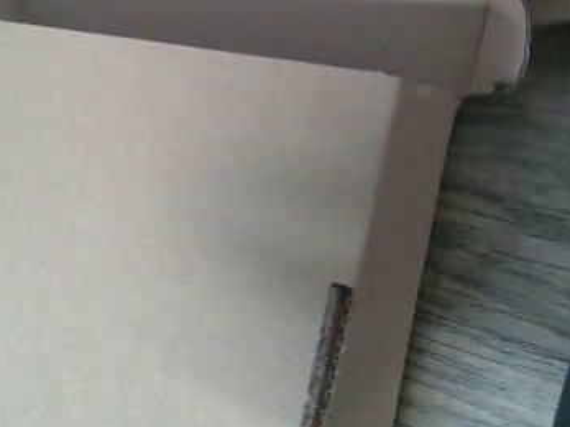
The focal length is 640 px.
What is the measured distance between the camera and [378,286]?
0.446 feet

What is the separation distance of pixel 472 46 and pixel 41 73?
119 millimetres

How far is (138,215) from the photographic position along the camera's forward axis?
0.516 feet

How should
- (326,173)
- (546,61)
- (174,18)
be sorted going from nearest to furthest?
(326,173)
(546,61)
(174,18)

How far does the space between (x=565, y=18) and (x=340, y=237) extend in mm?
72

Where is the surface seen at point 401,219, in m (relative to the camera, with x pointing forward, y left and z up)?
(0.138, -0.025, -0.001)

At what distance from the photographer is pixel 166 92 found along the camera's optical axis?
0.15 meters

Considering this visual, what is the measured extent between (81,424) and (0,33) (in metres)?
0.12

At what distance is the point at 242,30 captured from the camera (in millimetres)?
196

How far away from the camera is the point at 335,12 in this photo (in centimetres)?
18.1

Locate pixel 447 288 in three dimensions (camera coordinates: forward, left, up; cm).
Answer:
(15.9, -3.9, -1.8)

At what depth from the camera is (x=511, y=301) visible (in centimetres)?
15.1

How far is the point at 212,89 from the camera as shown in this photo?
144 millimetres

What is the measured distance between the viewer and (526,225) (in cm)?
15.2

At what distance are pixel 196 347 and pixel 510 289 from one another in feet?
0.24

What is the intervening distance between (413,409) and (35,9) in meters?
0.21

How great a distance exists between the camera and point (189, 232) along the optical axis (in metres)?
0.15

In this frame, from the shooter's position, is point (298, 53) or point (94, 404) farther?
point (298, 53)

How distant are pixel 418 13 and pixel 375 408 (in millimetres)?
98

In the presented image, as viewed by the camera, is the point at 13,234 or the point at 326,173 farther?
the point at 13,234

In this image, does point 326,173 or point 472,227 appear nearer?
point 326,173

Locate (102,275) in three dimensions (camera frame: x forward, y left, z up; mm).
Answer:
(164, 47, -16)

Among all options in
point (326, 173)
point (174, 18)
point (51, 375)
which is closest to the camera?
point (326, 173)
